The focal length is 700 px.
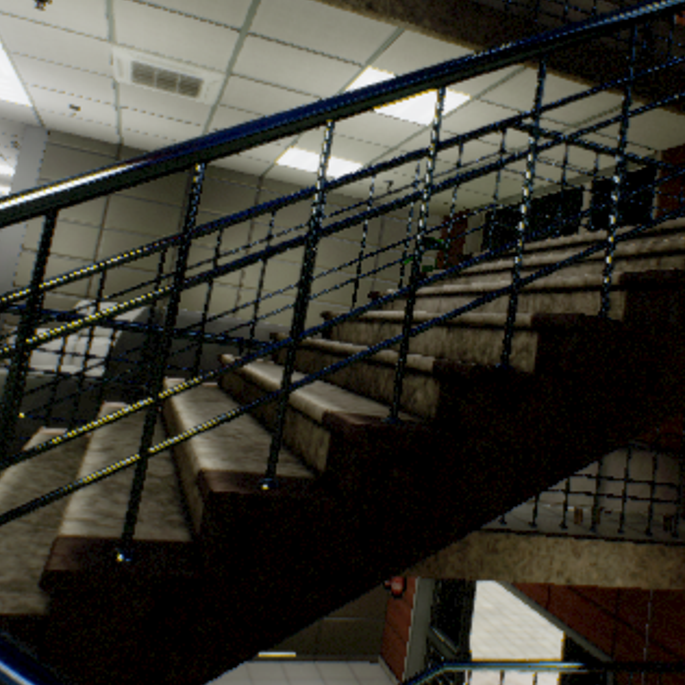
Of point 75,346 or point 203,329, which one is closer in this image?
point 203,329

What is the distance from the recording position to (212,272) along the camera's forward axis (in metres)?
1.64

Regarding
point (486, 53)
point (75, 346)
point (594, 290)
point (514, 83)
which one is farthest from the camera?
point (75, 346)

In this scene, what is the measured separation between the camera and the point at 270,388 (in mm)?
2569

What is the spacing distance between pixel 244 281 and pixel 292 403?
821 cm

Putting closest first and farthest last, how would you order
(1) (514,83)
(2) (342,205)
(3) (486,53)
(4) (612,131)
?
(3) (486,53) < (1) (514,83) < (4) (612,131) < (2) (342,205)

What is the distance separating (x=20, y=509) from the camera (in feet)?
5.12

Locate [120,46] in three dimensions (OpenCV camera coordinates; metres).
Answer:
(-1.92, -2.60, 5.85)

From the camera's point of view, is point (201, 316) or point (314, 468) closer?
point (314, 468)

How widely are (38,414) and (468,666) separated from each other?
303cm

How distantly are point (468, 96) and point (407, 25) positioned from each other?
58.6 inches

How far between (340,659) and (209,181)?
285 inches

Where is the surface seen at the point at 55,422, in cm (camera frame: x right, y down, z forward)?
(-165, 42, 424)

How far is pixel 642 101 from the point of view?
196 inches

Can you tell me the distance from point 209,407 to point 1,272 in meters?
7.52

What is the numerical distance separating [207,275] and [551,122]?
522cm

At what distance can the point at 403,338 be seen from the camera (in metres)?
1.78

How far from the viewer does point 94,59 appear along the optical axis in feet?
20.8

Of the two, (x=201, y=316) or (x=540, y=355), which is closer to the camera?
(x=540, y=355)

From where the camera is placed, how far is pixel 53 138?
370 inches

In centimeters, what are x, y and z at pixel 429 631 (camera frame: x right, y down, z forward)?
(121, 379, 997)

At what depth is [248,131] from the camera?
1.62m

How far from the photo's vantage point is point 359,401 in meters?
2.32
